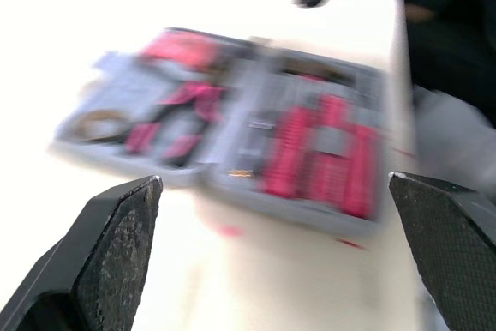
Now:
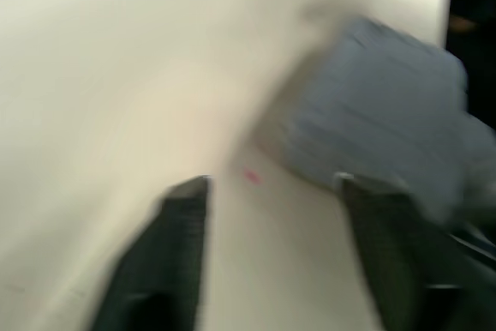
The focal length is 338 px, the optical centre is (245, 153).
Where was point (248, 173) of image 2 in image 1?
[226, 228]
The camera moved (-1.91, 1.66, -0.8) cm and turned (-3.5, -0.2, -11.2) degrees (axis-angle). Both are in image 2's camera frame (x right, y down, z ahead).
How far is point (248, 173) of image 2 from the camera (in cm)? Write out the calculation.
In image 1: (226, 228)
Lens distortion: small
Corrected for the turn = (226, 228) rotated by (3.5, 0.2, 11.2) degrees = (215, 202)
Shift in x = 215 - 248 = -33 px
Pixels from centre = 215 - 245 = -30 px
Depth = (focal length * move right - pixels from centre * move ahead) / shift = (338 * (-1.91) - (-30) * (-0.8)) / (-33) = (-645.58 - 24) / (-33) = -669.58 / (-33) = 20.3 cm
